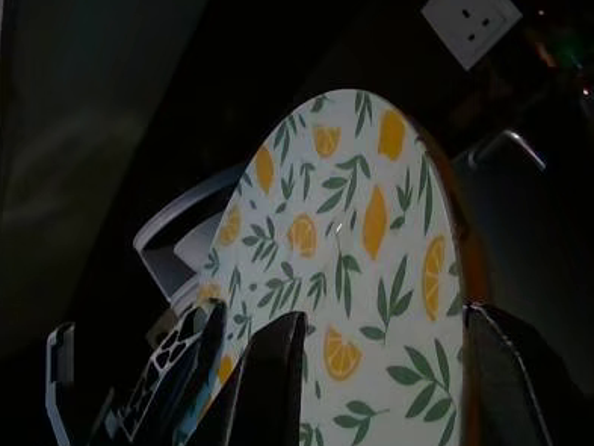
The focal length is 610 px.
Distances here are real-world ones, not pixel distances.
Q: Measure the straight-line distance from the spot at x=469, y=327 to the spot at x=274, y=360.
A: 4cm
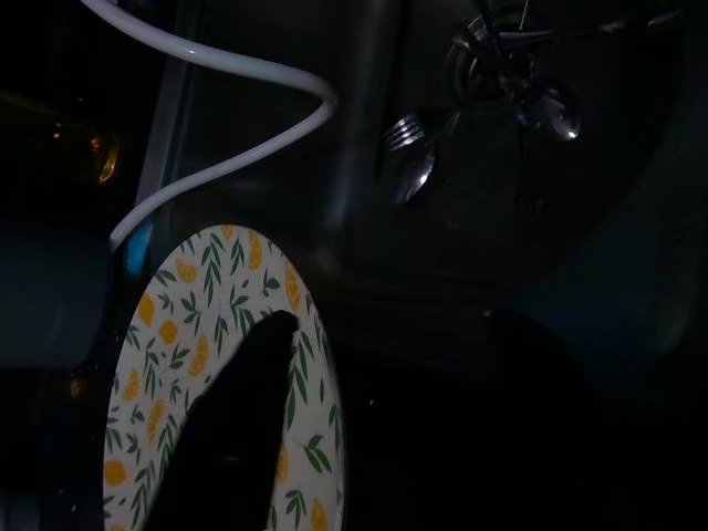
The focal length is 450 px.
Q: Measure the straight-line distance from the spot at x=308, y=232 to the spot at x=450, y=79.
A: 20cm
